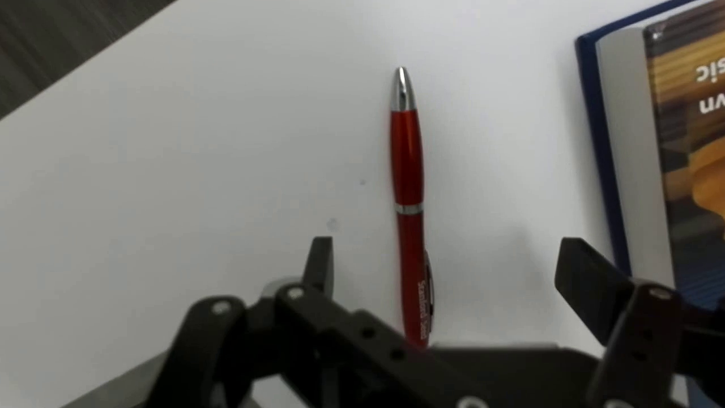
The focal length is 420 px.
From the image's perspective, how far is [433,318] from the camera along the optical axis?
7.98 inches

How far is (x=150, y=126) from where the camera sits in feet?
0.54

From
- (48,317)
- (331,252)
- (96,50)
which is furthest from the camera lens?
(96,50)

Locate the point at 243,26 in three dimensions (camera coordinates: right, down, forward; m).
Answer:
(-0.046, -0.067, 0.156)

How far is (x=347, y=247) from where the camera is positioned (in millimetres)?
189

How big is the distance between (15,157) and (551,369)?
0.20 meters

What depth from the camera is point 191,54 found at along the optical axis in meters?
0.16

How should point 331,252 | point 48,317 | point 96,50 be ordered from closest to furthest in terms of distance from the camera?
point 331,252 < point 48,317 < point 96,50

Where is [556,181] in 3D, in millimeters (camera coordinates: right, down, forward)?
(85, -10, 187)

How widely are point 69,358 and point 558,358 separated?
220 millimetres

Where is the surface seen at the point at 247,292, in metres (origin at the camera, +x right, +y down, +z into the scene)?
(-0.055, 0.041, 0.194)

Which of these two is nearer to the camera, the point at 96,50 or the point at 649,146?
the point at 649,146

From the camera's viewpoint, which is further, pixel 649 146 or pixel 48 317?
pixel 48 317

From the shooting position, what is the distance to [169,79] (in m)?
0.16

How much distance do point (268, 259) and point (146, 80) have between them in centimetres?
8.8

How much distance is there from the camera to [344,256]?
0.19m

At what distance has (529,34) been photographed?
16.6 cm

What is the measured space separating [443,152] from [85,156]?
0.482 ft

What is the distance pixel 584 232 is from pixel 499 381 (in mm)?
136

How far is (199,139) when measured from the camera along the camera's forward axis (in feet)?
0.55

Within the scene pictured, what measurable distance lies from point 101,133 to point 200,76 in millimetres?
47

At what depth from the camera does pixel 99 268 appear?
0.608 feet

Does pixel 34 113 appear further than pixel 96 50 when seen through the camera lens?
No
